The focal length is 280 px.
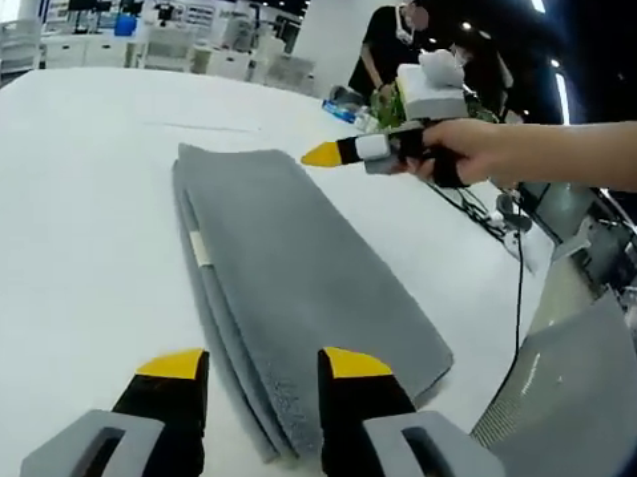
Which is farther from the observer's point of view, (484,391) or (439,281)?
(439,281)

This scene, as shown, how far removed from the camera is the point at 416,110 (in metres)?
0.242

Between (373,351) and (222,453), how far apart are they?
136 millimetres

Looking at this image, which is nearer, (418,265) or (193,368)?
(193,368)

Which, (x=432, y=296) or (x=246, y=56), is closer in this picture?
(x=432, y=296)

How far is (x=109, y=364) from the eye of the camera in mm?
126

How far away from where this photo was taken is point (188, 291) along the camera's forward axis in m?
0.198

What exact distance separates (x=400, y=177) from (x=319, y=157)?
0.427 metres

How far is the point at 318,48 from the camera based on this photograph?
305.2cm

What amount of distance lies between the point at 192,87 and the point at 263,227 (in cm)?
65.9

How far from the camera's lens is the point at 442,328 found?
0.287 meters

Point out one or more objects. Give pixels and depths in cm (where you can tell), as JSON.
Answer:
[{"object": "long grey terry towel", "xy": [298, 266], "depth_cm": 26.1}, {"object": "white round table", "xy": [19, 219]}]

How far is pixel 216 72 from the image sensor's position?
224.4 centimetres

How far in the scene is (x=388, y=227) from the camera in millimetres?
422

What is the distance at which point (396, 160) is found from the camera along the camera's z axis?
27.8cm

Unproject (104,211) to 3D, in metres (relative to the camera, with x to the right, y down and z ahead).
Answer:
(-0.203, -0.024, 0.213)

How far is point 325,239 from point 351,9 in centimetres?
360.4

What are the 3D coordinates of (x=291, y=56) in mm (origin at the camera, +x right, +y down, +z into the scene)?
(-216, -1886, 2486)
